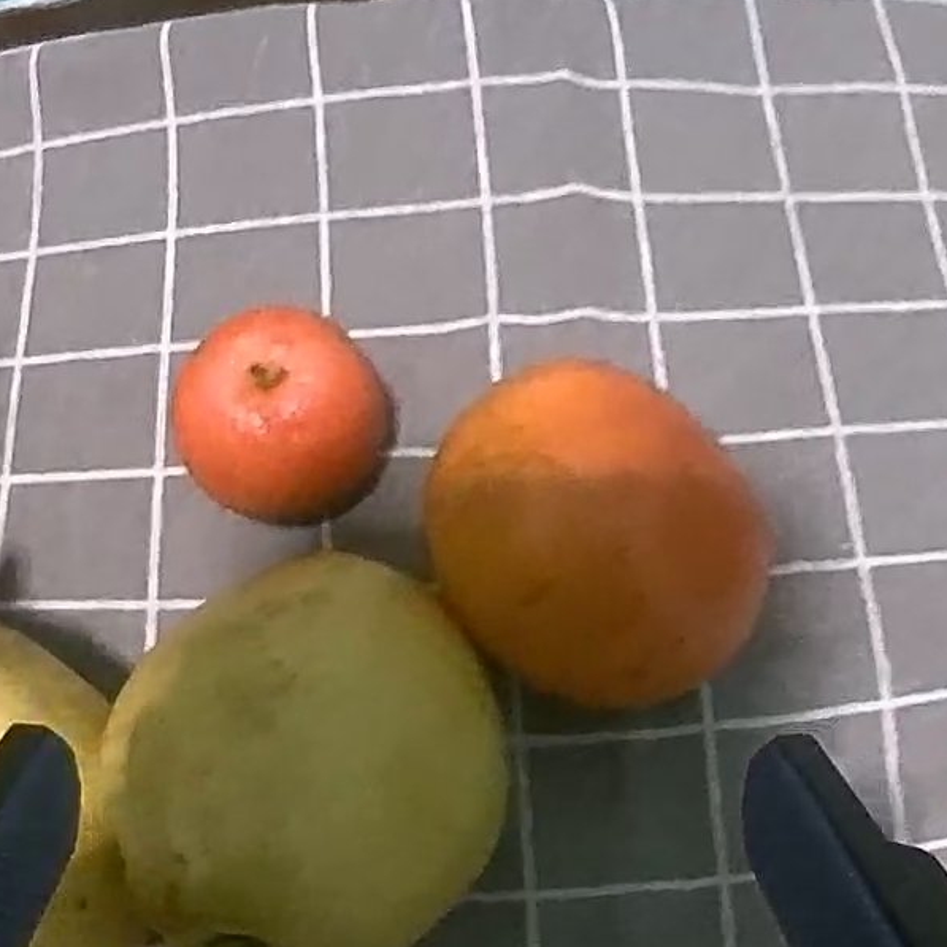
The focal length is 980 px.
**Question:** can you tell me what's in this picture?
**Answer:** a few pieces of orange and yellow-green fruit sit on a gray cloth with a white grid pattern, with the dark tips of a gripper at the bottom corners.

**Question:** How wide is the small red-orange tangerine seen at (283,413), so I know how far to open the claw? Use metres. Use a full sentence.
**Answer:** The small red-orange tangerine seen at (283,413) is approximately 0.043 meters in width.

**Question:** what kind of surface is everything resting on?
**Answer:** it's a gray cloth with white grid lines.

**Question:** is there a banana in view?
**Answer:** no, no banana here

